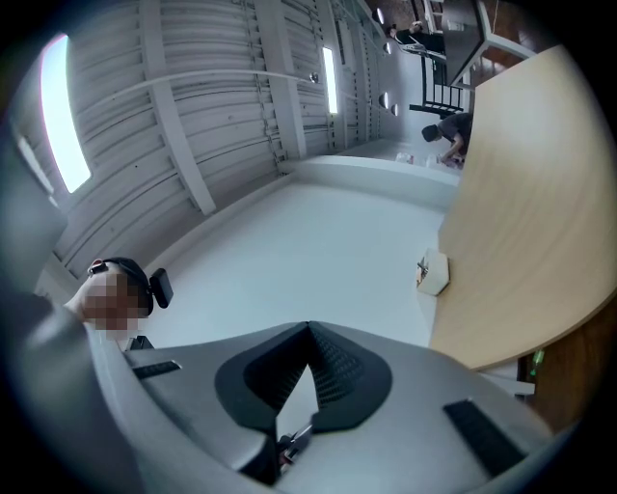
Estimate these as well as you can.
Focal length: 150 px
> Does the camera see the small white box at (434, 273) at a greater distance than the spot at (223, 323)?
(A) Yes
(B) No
(B)
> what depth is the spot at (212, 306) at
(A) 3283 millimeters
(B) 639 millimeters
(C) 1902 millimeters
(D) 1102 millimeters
(B)
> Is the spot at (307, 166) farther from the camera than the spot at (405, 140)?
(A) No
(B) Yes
(A)
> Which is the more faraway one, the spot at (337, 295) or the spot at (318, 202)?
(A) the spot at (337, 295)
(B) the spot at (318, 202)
(B)
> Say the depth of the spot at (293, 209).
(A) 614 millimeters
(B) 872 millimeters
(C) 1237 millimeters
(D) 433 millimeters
(C)
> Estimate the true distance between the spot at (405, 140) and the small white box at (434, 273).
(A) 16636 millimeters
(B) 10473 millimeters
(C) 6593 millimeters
(C)
